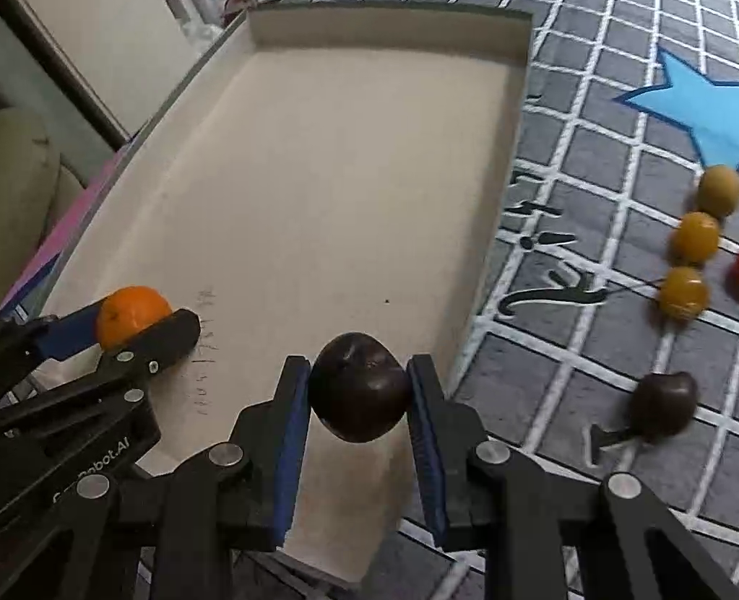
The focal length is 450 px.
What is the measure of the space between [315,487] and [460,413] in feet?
0.297

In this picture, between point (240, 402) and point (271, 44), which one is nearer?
point (240, 402)

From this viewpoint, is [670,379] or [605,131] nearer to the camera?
[670,379]

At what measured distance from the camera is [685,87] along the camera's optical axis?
8.00 inches

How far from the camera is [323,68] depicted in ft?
0.865

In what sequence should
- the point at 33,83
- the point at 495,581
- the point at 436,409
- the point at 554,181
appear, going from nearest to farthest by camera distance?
the point at 495,581
the point at 436,409
the point at 554,181
the point at 33,83

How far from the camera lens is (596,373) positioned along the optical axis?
15.8 cm

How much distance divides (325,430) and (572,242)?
13.2 centimetres

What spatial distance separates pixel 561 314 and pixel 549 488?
0.115m

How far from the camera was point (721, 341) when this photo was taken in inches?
5.81

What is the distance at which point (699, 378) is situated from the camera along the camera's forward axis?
0.476 feet

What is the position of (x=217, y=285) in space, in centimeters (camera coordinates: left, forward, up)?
(7.4, 20.7, 0.6)

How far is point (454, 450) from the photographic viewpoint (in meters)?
0.084

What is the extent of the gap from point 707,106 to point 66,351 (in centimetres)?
37.6

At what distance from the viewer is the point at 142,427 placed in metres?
0.121

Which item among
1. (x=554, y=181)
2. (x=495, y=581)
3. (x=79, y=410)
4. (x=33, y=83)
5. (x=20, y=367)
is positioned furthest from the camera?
(x=33, y=83)

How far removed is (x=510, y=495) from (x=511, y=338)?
10.9 cm

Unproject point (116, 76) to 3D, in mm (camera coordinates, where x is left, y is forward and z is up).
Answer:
(541, 747, 465)

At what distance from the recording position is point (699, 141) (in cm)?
18.7

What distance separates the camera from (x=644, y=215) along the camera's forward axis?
0.586 feet

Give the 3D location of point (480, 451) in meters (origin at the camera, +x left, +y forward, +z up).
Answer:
(-0.021, 0.081, -0.029)

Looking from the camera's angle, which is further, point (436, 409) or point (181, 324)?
point (181, 324)

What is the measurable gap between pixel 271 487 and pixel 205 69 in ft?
0.922
